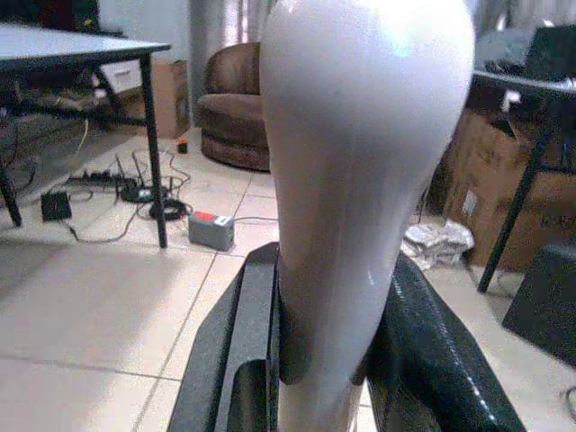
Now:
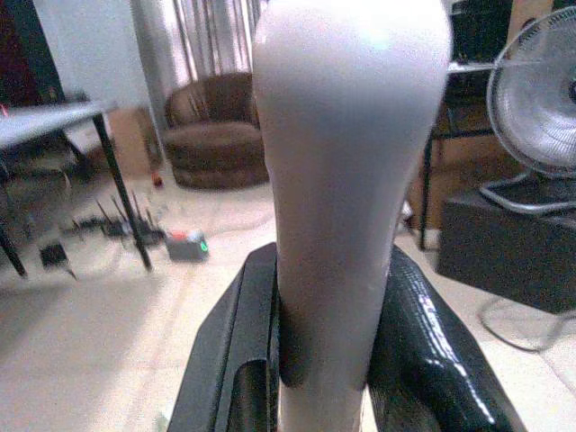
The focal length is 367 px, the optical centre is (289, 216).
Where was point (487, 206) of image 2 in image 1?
out of view
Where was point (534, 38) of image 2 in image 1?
out of view
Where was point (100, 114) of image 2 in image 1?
[148, 52]
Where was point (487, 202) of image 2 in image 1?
out of view
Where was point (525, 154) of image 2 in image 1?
out of view
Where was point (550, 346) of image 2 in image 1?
out of view
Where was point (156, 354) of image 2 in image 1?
[162, 360]
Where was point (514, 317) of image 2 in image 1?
out of view
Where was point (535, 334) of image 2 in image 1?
out of view
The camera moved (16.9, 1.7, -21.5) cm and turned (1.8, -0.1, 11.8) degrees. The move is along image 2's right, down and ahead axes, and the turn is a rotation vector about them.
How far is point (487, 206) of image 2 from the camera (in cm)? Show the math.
In image 1: out of view, so can't triangulate
Depth ≈ 106.8 cm
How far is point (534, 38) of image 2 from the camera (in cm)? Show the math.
In image 1: out of view, so can't triangulate
Depth ≈ 95.0 cm
